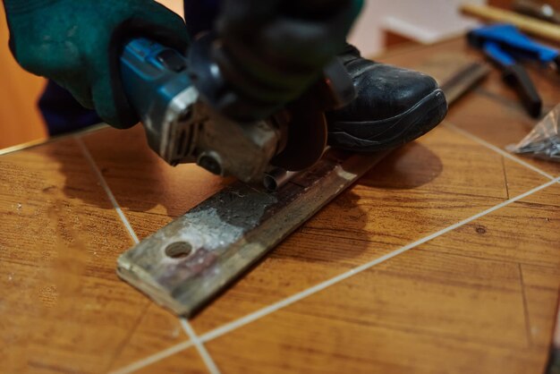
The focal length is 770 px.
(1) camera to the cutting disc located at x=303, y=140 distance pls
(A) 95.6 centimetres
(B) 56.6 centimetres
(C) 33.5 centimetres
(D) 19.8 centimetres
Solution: A
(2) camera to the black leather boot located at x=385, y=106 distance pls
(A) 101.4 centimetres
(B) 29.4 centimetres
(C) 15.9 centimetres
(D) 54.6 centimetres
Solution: A
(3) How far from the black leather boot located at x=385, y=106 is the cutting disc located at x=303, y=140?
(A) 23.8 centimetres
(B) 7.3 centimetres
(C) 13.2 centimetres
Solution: C
